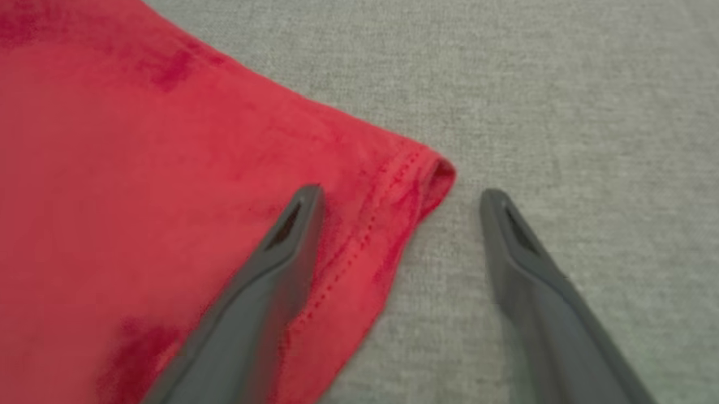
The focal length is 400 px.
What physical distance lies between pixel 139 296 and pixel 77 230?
2.7 cm

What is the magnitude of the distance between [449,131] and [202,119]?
0.072 metres

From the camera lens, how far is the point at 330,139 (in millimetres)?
111

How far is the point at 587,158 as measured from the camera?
104mm

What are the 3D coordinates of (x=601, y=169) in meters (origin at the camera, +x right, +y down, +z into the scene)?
(0.067, -0.009, 0.102)

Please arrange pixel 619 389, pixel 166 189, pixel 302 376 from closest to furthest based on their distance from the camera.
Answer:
pixel 619 389 → pixel 302 376 → pixel 166 189

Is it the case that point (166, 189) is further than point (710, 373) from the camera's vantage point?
Yes

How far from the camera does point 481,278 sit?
0.092 m

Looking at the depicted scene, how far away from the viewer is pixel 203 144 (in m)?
0.115

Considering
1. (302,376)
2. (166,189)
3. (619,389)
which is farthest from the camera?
(166,189)

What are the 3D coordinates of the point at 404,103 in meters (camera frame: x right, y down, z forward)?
(0.014, -0.031, 0.122)

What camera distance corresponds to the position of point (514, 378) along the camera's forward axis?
8.1 centimetres

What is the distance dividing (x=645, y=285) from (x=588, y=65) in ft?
0.250

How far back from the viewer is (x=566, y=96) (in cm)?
11.7

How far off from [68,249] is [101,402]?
39 mm

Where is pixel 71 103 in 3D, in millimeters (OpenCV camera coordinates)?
(-85, -29, 123)

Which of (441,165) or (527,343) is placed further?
(441,165)

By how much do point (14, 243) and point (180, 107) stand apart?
0.052 meters

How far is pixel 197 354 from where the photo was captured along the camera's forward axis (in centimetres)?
6.7

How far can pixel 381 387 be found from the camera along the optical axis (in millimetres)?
84

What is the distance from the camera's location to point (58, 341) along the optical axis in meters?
0.090

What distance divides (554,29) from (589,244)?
0.086 metres
